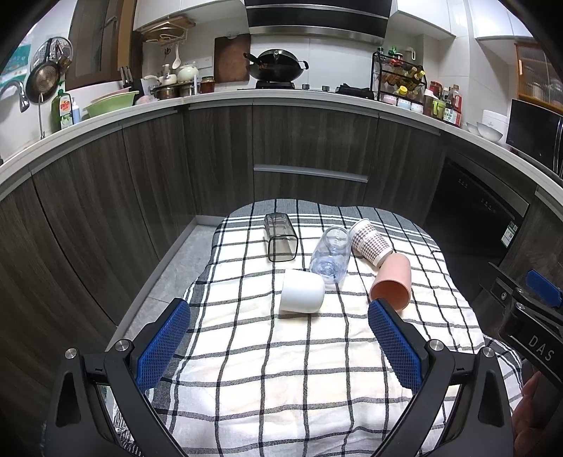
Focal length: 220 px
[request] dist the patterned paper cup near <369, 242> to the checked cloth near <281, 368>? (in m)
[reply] Measured point to point, the patterned paper cup near <369, 242> and the checked cloth near <281, 368> are 0.298m apart.
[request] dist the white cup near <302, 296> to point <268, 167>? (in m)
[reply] Measured point to point, the white cup near <302, 296> and point <268, 167> are 0.883m apart.
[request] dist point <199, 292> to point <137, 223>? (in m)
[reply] Measured point to point, point <199, 292> and point <137, 223> are 0.620m apart.
